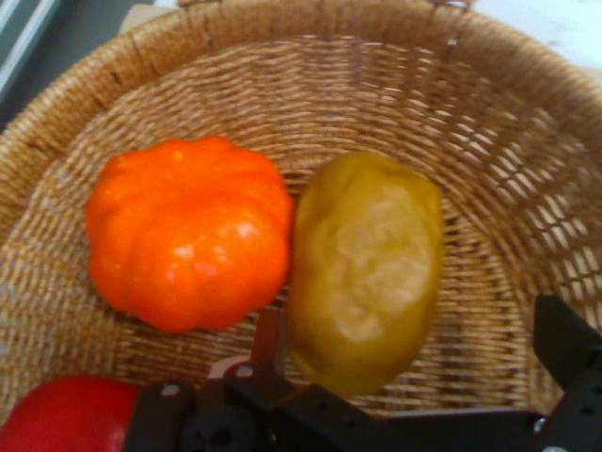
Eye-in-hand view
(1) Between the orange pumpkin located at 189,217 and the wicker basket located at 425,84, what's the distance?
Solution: approx. 11.2 cm
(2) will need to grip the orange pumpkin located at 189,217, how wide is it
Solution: approx. 7.2 cm
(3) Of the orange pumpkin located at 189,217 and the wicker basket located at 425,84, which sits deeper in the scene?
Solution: the wicker basket
